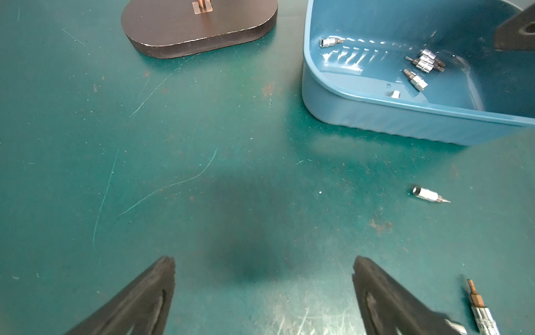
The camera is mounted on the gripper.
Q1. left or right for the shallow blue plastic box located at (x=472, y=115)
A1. For alignment with the shallow blue plastic box, the direction of travel is right.

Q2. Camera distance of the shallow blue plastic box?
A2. Judging by eye, the shallow blue plastic box is 15.3 centimetres from the camera.

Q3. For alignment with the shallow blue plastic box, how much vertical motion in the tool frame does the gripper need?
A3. In end-effector coordinates, the vertical delta from the gripper's pointing axis to the shallow blue plastic box is 5.1 centimetres up.

